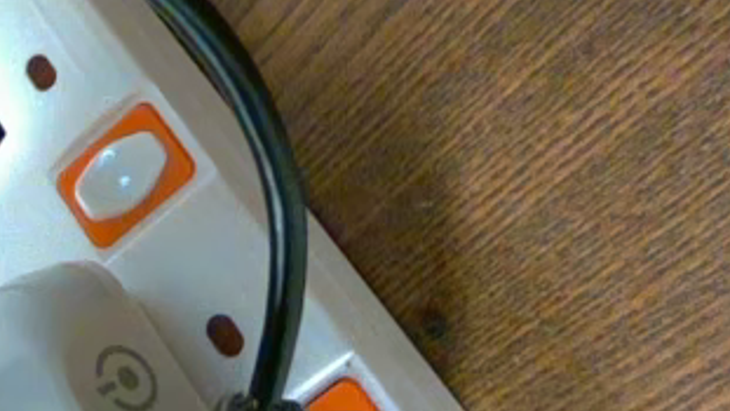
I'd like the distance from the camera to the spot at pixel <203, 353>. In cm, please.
11.4 centimeters
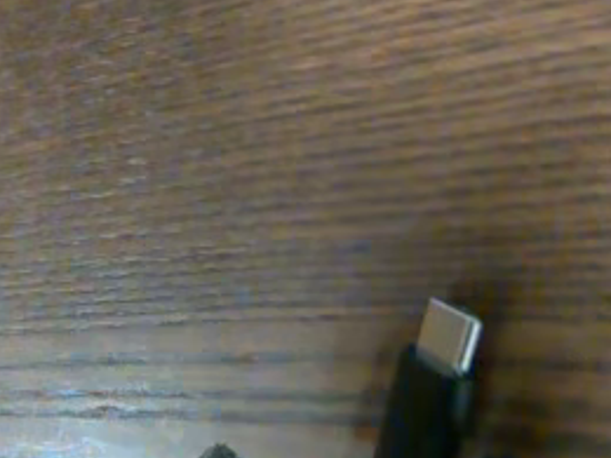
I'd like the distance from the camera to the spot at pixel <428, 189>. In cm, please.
9.9 centimeters
